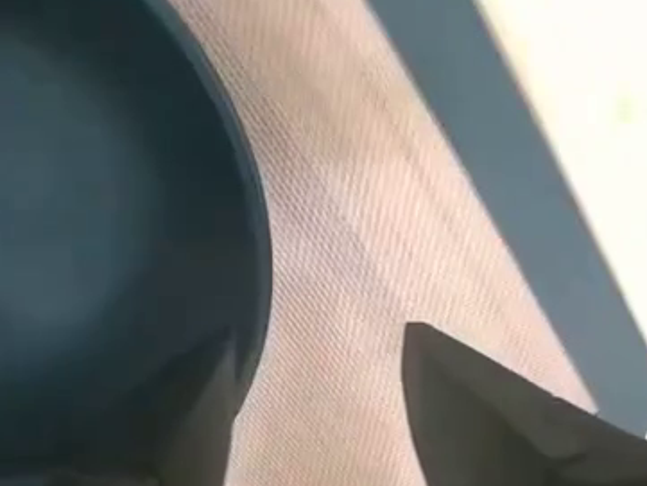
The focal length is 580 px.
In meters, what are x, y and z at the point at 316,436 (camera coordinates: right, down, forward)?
(-0.003, 0.076, 0.229)

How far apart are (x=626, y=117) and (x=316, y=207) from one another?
0.339 ft

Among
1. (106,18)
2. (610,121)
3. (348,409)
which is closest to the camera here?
(106,18)

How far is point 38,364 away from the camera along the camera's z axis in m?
0.187

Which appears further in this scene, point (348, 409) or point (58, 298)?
point (348, 409)

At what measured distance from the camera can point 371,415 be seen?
227 mm

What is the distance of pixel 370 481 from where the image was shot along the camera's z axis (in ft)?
0.788

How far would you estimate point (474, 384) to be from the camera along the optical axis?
8.0cm

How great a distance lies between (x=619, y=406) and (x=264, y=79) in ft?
0.614

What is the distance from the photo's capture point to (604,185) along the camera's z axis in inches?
8.01

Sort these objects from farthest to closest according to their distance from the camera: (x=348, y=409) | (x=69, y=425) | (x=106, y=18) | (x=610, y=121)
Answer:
(x=348, y=409) → (x=610, y=121) → (x=69, y=425) → (x=106, y=18)

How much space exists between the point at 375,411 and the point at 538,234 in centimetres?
8.9

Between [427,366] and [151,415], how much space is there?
0.044m

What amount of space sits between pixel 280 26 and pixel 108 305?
4.15 inches

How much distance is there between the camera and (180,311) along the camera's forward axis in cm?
17.4

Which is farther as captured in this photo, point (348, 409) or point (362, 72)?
point (348, 409)

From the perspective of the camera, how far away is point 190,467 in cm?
6.9

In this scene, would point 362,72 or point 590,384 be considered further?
point 590,384

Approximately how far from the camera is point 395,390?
0.224 metres

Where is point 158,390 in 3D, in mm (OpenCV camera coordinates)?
(-22, 19, 74)

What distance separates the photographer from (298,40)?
6.83 inches

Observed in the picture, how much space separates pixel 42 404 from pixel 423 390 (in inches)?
5.48

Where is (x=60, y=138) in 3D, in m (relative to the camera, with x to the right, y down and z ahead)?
(-0.083, -0.033, 0.175)
